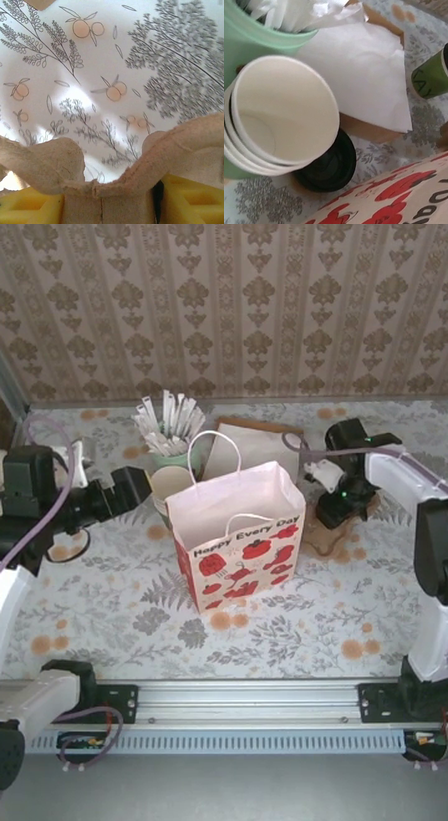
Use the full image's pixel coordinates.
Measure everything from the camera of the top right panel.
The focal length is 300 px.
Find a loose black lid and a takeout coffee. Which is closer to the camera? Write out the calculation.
Loose black lid: at (326, 163), depth ≈ 40.1 cm
Takeout coffee: at (447, 70), depth ≈ 51.6 cm
Depths: 40.1 < 51.6
Answer: loose black lid
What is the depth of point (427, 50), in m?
0.684
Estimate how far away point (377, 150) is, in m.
0.496
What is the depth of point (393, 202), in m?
0.227
